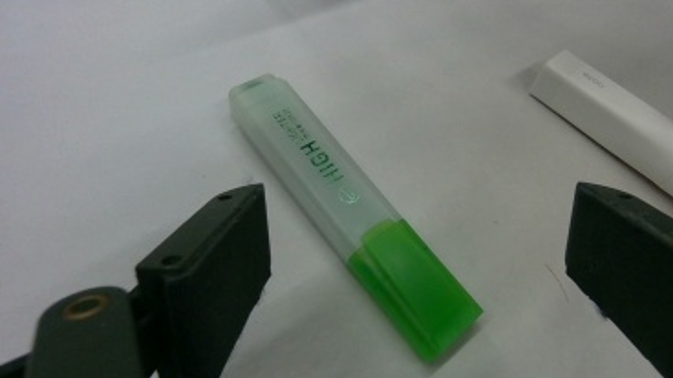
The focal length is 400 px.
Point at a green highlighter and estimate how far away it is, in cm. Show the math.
Pixel: (353, 223)
Edges: (238, 86), (457, 341)
Size in pixels = √((457 - 238)² + (341 - 86)²) = 336 px
Actual size ≈ 11.9 cm
Depth = focal length × actual size / size in pixels = 400 × 11.9 / 336 = 14.2 cm
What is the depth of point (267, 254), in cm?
10.0
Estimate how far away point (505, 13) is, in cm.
23.0
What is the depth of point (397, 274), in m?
0.122
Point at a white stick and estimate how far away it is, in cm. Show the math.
Pixel: (640, 130)
Edges: (620, 159), (653, 108)
Size in pixels = √((653 - 620)² + (159 - 108)²) = 61 px
Actual size ≈ 2.5 cm
Depth = focal length × actual size / size in pixels = 400 × 2.5 / 61 = 16.4 cm
